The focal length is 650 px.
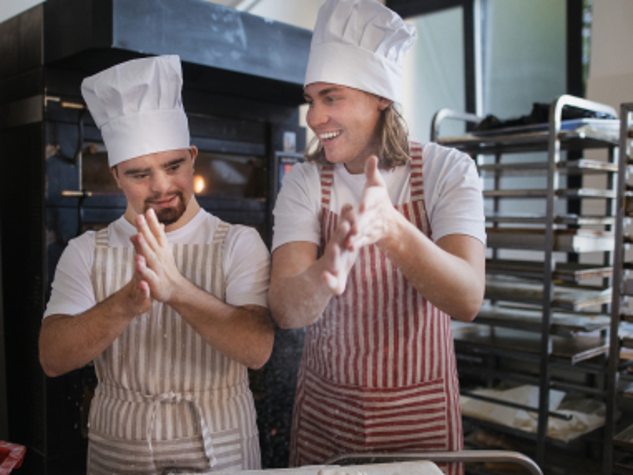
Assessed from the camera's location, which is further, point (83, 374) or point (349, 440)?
point (83, 374)

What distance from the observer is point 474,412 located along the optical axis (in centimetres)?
303

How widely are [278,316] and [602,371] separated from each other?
1938 millimetres

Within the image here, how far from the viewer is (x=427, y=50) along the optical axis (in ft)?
14.0

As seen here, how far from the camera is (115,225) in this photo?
1.49 metres

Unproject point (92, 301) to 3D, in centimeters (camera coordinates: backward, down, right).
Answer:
(-140, 14, -50)

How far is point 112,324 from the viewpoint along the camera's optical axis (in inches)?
49.2

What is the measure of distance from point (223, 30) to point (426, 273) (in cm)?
145

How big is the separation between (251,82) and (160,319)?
1.33m

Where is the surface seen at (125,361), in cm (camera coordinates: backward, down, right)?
(-144, 28, -44)

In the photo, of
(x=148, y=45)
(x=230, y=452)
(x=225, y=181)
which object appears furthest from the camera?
(x=225, y=181)

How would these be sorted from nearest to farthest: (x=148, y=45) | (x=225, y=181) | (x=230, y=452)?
(x=230, y=452) < (x=148, y=45) < (x=225, y=181)

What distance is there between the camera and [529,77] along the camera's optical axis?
12.5 feet

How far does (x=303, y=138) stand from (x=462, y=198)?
170 cm

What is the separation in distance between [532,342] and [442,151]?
5.46 ft

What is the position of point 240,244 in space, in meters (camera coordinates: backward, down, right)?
(-1.47, 0.02, -0.18)

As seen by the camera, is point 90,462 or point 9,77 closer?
point 90,462

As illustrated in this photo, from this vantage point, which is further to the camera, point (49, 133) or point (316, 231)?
point (49, 133)

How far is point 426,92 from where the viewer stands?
430 centimetres

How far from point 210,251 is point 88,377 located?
111cm

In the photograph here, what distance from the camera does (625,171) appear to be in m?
2.42

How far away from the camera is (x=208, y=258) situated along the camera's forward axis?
1.47m

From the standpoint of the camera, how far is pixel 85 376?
2.29 metres
